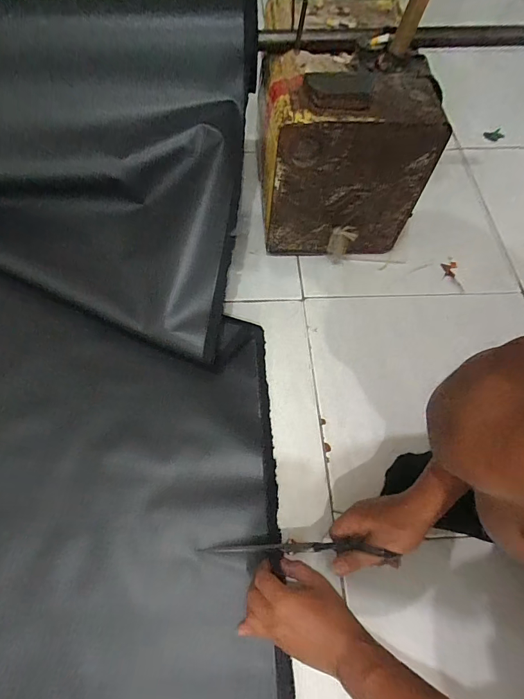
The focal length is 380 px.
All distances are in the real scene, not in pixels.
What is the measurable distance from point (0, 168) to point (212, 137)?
347mm

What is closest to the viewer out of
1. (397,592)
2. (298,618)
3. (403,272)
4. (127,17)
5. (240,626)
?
(298,618)

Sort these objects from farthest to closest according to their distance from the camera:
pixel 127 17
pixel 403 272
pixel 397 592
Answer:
1. pixel 403 272
2. pixel 127 17
3. pixel 397 592

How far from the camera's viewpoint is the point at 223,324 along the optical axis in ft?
1.973

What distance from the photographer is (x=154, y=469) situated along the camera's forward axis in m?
0.509

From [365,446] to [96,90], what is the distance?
0.670 m

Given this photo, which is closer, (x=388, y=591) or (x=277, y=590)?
(x=277, y=590)

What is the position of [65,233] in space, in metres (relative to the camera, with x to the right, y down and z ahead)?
(-0.327, -0.187, 0.631)

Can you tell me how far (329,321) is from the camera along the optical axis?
2.171 feet

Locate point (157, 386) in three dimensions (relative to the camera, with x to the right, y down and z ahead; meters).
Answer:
(-0.158, 0.058, 0.555)

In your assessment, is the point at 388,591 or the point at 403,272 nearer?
the point at 388,591

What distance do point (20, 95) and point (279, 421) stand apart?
627 mm

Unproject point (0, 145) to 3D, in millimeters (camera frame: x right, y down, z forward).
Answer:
(-408, -313, 603)

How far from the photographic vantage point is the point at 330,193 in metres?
0.622

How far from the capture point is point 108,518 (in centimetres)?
47.4

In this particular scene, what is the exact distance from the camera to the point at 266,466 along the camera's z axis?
20.77 inches

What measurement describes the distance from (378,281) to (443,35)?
0.359m

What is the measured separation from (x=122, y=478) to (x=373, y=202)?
56.8 centimetres

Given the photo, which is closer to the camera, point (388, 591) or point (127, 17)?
point (388, 591)

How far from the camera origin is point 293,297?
0.679m

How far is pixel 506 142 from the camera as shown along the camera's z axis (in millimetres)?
943

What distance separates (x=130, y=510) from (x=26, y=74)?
658mm

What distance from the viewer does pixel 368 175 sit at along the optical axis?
1.967ft
